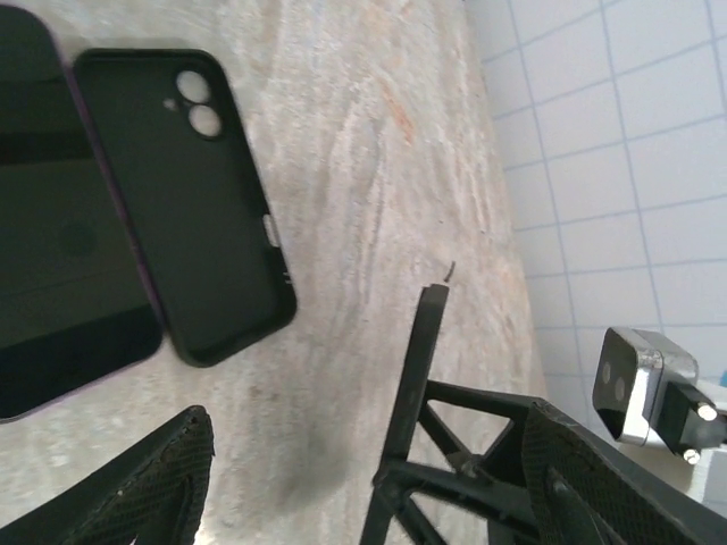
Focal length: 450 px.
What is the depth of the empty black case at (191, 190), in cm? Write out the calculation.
Real size ≈ 15.1 cm
Opposite edges: (139, 50), (249, 344)
Apparent size = √((249 - 139)² + (344 - 50)²) = 314 px
Distance from the camera = focal length × real size / apparent size = 450 × 15.1 / 314 = 21.6 cm
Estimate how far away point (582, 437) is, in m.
0.074
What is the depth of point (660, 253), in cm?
48.6
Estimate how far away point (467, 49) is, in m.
0.469
